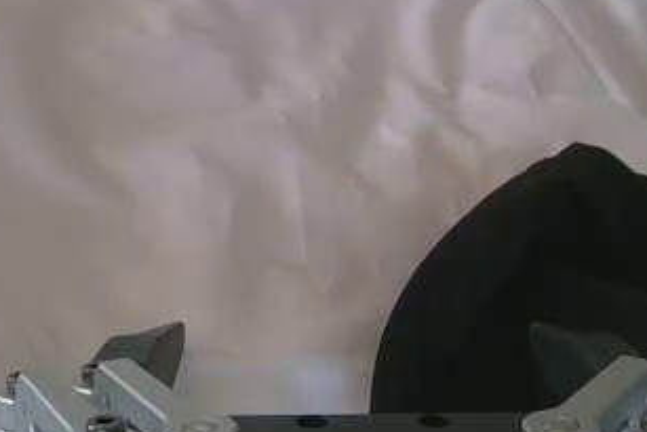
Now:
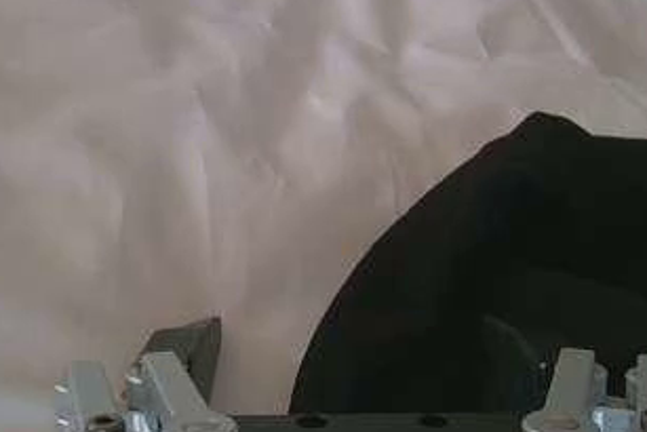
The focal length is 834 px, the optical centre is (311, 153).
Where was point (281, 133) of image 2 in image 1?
[357, 159]
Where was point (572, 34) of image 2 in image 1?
[615, 78]
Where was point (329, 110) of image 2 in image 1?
[398, 141]
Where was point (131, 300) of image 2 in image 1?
[241, 291]
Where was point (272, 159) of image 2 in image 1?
[351, 180]
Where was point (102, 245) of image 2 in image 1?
[214, 246]
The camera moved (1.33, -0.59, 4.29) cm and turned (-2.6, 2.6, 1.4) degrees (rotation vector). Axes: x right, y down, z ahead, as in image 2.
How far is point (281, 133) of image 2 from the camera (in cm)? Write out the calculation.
Match in image 1: (357, 159)
Lens distortion: small
Corrected for the turn = (357, 159) rotated by (2.6, -2.6, -1.4) degrees = (319, 120)
Shift in x = 319 − 281 = 38 px
Pixels from centre = 319 − 311 = 8 px
Depth = (focal length × move right − pixels from centre × move ahead) / shift = (834 × 1.33 − 8 × 4.29) / 38 = (1109.22 − 34.32) / 38 = 1074.9 / 38 = 28.3 cm
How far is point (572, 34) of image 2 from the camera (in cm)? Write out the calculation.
Match in image 1: (615, 78)
Lens distortion: small
Corrected for the turn = (615, 78) rotated by (2.6, -2.6, -1.4) degrees = (572, 34)
Shift in x = 572 − 572 = 0 px, too small to triangulate
Estimated depth ≈ 45.9 cm
